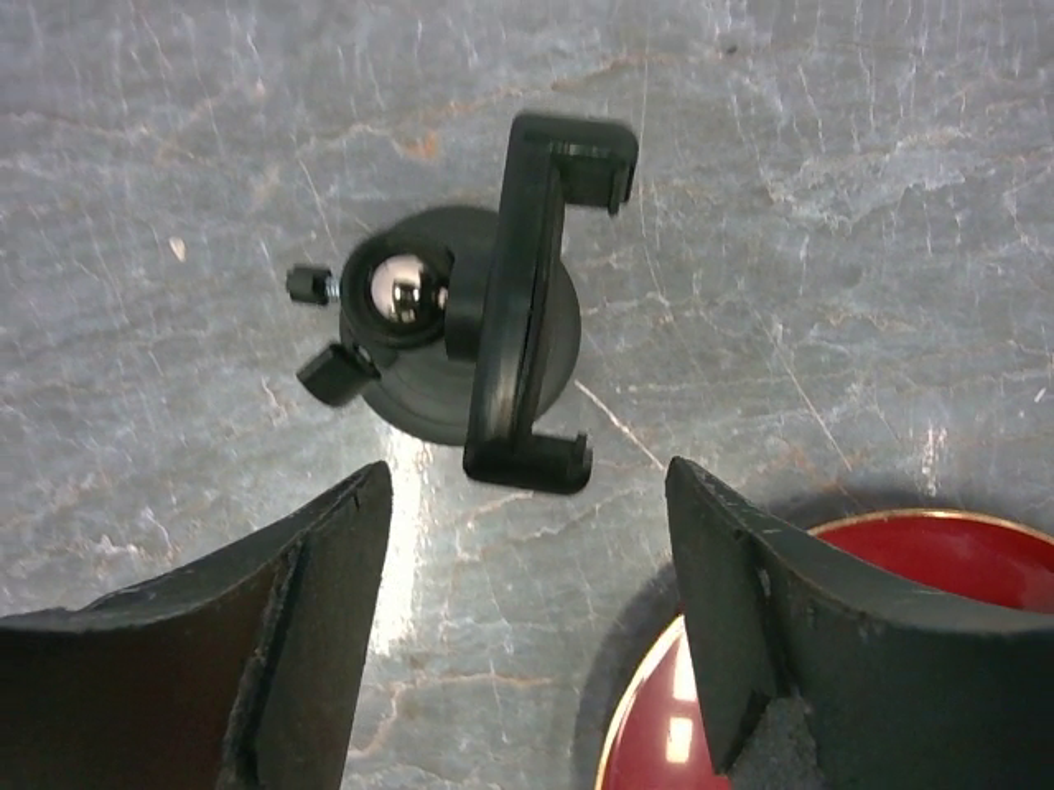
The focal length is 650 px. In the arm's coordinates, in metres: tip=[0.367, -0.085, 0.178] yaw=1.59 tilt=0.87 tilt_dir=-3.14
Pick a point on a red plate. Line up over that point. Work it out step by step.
Red plate: pixel (982, 558)
Spot straight below the gripper: (529, 477)
Offset right in the picture ~ 0.226 m
Offset up in the picture ~ -0.064 m
Picture right, in the arm's axes = (cos(yaw), sin(yaw)) = (cos(1.59), sin(1.59)) = (-0.019, 1.000)
Picture up, in the arm's axes = (-sin(yaw), cos(yaw)) = (-1.000, -0.019)
Move = offset right * picture right + offset up * picture up = 0.226 * (-0.019, 1.000) + (-0.064) * (-1.000, -0.019) = (0.060, 0.227) m
Target = tip + move = (0.367, -0.085) + (0.060, 0.227) = (0.427, 0.142) m
Distance to move = sqrt(0.060**2 + 0.227**2) = 0.235 m
Lined up before the move (within 0.02 m)? 0.235 >= 0.02, so no
